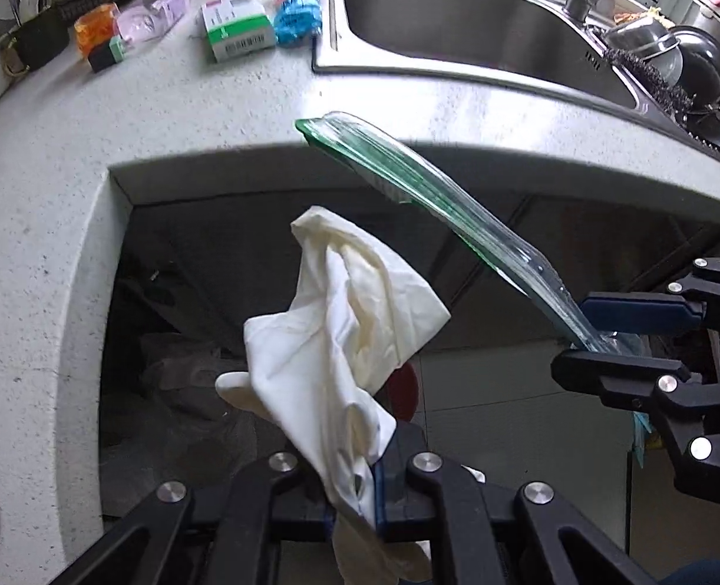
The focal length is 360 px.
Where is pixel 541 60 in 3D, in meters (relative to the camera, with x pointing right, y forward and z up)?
(0.355, 0.529, 0.452)

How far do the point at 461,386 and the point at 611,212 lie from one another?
77.1cm

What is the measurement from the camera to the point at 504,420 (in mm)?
969

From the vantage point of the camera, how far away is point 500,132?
0.244 m

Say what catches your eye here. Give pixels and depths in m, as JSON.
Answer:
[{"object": "countertop", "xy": [229, 101], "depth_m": 0.242}, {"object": "crumpled white glove", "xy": [347, 337], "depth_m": 0.104}, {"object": "steel sink", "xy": [472, 20], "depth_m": 0.515}, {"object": "worktop", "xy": [207, 119], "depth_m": 0.233}]

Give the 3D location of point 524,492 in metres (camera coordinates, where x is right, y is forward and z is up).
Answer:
(0.039, 0.069, -0.047)

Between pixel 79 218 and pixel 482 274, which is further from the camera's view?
pixel 482 274

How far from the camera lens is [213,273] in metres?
0.416

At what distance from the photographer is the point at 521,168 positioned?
0.257m

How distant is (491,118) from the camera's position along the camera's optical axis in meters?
0.251

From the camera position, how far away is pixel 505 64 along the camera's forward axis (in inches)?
23.34

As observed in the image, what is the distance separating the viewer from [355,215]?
1.058ft

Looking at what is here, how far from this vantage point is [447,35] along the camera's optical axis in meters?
0.550

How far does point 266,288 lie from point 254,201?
217 millimetres

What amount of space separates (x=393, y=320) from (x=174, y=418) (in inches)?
23.27

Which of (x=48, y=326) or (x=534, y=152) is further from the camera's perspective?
(x=534, y=152)

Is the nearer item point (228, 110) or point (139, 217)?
point (228, 110)

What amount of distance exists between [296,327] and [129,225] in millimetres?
272
